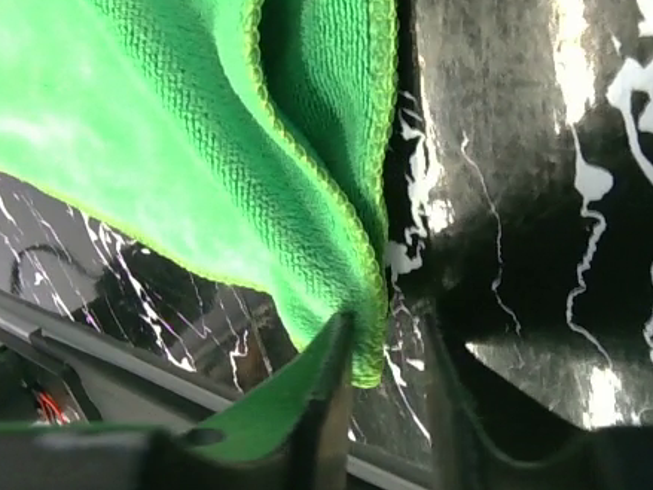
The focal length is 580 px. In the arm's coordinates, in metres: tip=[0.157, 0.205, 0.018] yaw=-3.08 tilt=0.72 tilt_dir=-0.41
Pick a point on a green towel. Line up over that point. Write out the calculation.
Green towel: pixel (165, 55)
Where the gripper would land: (387, 328)
Offset right in the picture ≈ -0.053 m
Offset up in the picture ≈ 0.063 m
Picture right, in the arm's axes = (cos(yaw), sin(yaw)) = (cos(-3.08), sin(-3.08)) = (-0.998, -0.062)
Picture up, in the arm's axes = (-sin(yaw), cos(yaw)) = (0.062, -0.998)
Move = offset right * picture right + offset up * picture up = -0.053 * (-0.998, -0.062) + 0.063 * (0.062, -0.998) = (0.057, -0.060) m
Goal = tip + move = (0.157, 0.205) + (0.057, -0.060) = (0.214, 0.145) m
Length of the move = sqrt(0.057^2 + (-0.060)^2) = 0.083 m
Lined up to begin with (within 0.02 m)? 0.083 >= 0.02, so no
